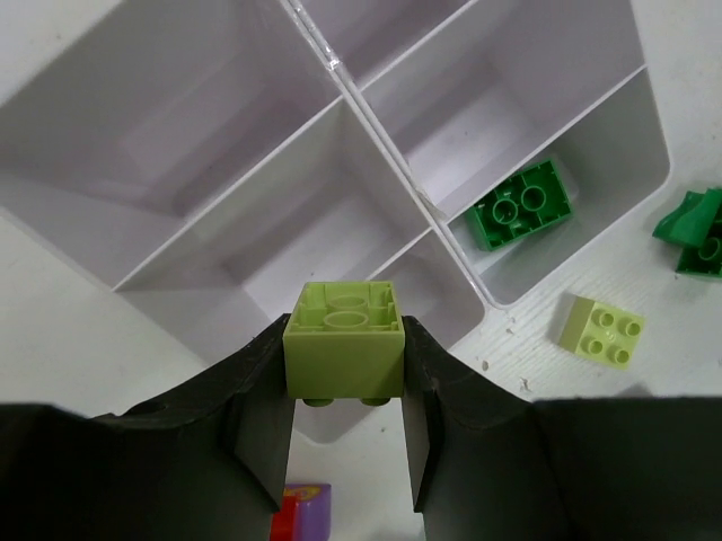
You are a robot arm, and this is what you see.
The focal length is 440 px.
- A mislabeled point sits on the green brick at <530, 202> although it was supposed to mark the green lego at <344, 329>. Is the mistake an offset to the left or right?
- Right.
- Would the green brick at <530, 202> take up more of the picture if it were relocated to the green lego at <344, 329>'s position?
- Yes.
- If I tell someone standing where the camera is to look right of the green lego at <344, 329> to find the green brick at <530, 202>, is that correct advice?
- Yes.
